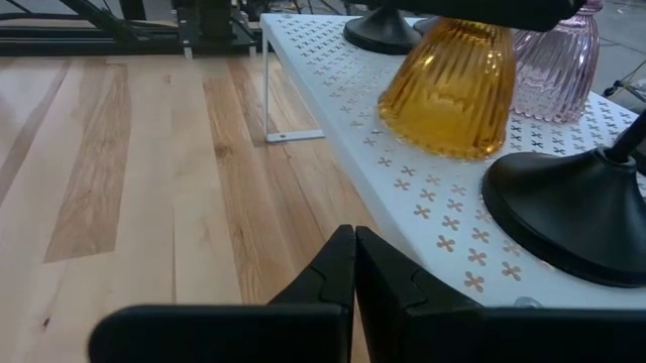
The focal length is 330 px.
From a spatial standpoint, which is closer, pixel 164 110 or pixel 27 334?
pixel 27 334

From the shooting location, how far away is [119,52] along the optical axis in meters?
0.518

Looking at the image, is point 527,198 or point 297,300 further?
point 527,198

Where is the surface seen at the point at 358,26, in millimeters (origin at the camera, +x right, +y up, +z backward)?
(28, 130, -269)

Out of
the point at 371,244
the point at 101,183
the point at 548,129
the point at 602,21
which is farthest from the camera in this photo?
the point at 602,21

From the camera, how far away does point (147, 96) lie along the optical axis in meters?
0.435

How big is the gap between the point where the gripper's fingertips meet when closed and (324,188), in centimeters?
22.8

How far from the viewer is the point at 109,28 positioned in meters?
0.500

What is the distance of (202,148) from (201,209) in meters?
0.094

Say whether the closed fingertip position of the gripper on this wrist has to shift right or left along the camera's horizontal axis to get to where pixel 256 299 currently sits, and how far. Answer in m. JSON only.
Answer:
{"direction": "left", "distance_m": 0.059}

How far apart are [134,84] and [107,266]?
31.2 centimetres

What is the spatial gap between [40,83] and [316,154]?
38.1 cm

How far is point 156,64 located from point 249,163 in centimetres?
29.4

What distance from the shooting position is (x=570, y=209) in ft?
0.378

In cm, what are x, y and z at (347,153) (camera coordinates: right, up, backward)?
(1.1, 1.5, -15.2)

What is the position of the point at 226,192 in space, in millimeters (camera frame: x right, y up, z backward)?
(-94, -6, -316)

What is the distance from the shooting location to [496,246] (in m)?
0.116

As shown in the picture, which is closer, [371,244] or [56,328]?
[371,244]

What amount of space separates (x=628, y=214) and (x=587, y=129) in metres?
0.112

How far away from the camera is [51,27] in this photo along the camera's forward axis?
0.517 meters

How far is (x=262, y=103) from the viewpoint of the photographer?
17.91 inches

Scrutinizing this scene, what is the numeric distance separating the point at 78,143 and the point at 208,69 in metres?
0.233

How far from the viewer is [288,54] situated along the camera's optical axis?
0.760 feet

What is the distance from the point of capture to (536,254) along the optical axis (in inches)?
4.48

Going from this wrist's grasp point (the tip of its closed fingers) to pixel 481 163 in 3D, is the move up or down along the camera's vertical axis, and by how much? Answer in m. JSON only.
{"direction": "up", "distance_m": 0.029}

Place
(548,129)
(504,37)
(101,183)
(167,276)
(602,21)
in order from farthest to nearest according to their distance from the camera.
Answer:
(602,21), (101,183), (167,276), (548,129), (504,37)

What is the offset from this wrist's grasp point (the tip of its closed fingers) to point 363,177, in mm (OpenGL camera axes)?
(6, 22, -31)
